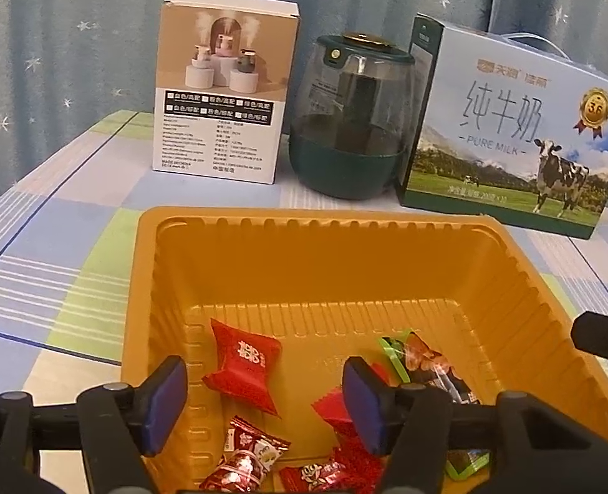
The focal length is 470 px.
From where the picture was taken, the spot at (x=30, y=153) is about 72 cm away.
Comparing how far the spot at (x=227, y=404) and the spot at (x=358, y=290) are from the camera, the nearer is the spot at (x=227, y=404).
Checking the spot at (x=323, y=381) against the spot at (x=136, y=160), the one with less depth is the spot at (x=323, y=381).
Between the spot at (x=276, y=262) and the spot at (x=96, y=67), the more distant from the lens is the spot at (x=96, y=67).
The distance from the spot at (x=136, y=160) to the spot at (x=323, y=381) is 34 cm.
